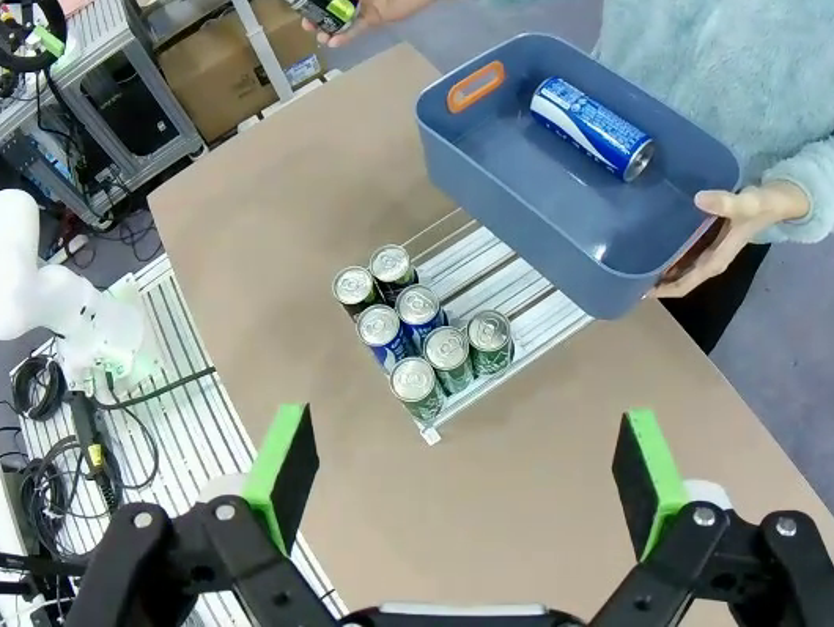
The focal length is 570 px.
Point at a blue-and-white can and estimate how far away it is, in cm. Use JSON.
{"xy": [619, 145], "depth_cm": 54.8}
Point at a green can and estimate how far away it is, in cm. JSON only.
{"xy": [490, 331], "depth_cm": 64.5}
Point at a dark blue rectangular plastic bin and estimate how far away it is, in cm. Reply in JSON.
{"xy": [639, 229], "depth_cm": 56.2}
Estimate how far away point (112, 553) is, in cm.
7.7
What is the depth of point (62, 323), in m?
0.80
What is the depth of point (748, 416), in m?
0.70
